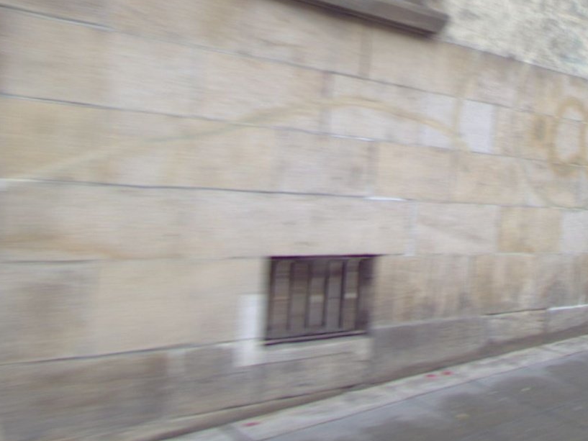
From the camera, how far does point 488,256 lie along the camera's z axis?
4.54 metres

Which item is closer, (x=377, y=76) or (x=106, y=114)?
(x=106, y=114)

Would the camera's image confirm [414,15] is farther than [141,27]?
Yes

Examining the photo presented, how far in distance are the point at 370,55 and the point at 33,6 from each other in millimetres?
1757

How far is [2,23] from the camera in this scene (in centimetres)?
271

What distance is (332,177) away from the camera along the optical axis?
372 centimetres

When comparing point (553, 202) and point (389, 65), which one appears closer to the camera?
point (389, 65)

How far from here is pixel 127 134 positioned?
3.04 m

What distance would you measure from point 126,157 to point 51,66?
18.1 inches

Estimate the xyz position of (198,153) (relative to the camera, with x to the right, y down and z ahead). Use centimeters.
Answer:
(-43, -29, 326)

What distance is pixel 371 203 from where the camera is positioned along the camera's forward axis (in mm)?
3903

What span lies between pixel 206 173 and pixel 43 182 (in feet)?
2.34

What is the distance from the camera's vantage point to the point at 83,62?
115 inches

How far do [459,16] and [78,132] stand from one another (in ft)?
7.89

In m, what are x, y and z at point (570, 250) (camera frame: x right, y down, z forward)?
(2.01, 0.21, 5.09)

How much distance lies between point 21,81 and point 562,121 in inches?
143

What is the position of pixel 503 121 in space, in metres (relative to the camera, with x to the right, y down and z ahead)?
(1.36, -0.62, 4.52)

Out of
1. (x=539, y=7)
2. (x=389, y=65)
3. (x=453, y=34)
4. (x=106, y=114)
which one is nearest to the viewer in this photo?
(x=106, y=114)

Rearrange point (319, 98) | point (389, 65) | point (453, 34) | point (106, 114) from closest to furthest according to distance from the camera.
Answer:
point (106, 114)
point (319, 98)
point (389, 65)
point (453, 34)

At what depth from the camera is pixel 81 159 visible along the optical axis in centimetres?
296

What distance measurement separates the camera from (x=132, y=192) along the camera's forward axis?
3.10 metres

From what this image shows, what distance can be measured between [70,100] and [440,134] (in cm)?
220

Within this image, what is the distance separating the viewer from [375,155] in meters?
3.89
